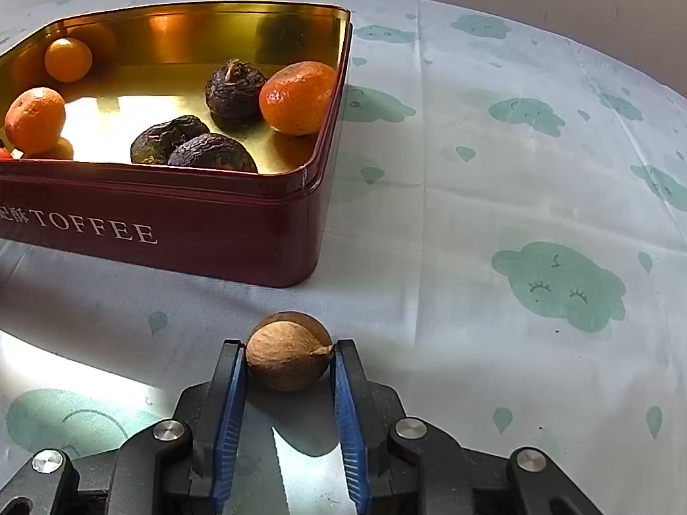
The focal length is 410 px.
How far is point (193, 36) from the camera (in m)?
0.252
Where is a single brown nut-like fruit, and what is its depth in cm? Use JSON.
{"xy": [288, 350], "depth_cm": 11.0}
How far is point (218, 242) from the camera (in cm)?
13.5
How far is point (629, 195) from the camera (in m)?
0.184
